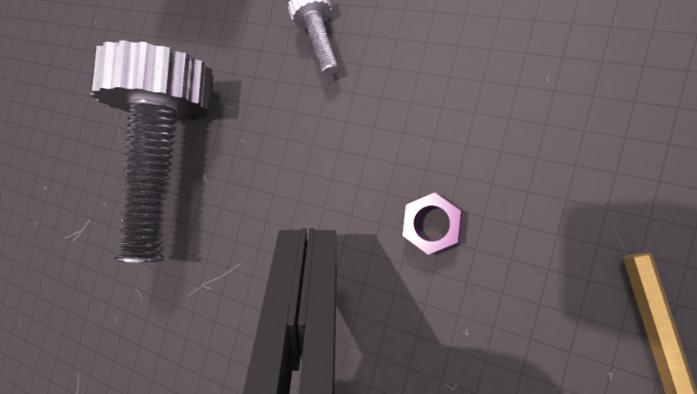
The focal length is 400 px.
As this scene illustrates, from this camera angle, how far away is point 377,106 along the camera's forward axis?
13.6 centimetres

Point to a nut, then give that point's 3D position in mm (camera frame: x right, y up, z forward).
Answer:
[413,218], at (20, -7, 121)

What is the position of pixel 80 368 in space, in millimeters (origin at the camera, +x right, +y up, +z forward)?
(-113, -73, 168)

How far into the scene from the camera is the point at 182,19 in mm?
167

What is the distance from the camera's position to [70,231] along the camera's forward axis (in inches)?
6.97

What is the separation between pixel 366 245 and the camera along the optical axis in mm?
133

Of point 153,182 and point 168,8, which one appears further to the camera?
point 168,8

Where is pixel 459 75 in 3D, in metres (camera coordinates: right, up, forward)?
(0.036, 0.039, 0.128)

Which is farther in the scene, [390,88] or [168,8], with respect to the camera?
[168,8]

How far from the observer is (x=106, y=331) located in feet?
0.543

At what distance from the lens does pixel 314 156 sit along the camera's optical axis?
0.466ft

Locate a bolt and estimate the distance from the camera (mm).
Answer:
(314, 20), 136 mm

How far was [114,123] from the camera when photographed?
0.571 ft

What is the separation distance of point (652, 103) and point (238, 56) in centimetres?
13.8

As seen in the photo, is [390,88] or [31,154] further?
[31,154]

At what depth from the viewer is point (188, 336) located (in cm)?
15.2

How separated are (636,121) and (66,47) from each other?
0.232 meters

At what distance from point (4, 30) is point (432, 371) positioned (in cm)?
25.8

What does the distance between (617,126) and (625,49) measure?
0.022 m
